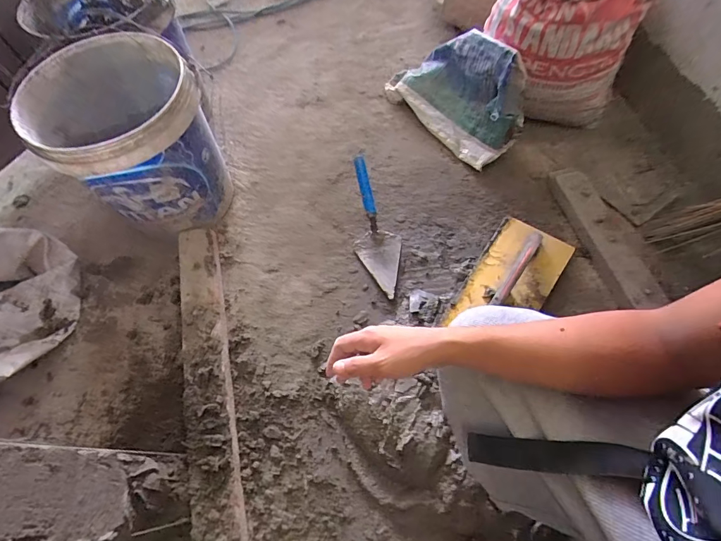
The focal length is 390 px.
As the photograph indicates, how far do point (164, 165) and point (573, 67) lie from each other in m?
0.84

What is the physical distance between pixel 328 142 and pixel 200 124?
1.202 ft

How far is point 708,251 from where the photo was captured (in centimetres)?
75.8

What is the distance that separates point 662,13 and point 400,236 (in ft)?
2.34

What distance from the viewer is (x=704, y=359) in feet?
1.20

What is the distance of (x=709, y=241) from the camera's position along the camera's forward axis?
749 millimetres

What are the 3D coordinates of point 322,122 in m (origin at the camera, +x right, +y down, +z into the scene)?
(-0.103, -0.407, 1.084)

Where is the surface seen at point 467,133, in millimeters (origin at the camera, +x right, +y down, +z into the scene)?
(273, -350, 1005)

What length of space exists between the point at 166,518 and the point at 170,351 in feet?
0.99

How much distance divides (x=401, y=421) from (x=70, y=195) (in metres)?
0.98

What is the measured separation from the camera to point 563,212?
924mm

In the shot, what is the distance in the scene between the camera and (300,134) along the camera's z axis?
1069 mm

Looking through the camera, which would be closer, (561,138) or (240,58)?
(561,138)

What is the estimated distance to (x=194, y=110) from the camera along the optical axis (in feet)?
2.39

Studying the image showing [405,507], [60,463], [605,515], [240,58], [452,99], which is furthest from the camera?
[240,58]

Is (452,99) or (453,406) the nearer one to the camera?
(453,406)

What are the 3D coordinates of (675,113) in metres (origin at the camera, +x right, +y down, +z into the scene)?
(0.769, -0.384, 0.965)

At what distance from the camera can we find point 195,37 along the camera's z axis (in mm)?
1228

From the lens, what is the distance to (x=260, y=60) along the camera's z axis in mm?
1231

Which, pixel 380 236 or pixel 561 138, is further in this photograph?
pixel 561 138

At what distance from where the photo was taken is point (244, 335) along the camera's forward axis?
0.81 m

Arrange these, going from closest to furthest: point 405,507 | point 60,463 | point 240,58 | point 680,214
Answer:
1. point 60,463
2. point 405,507
3. point 680,214
4. point 240,58

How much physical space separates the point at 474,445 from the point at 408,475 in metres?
0.27
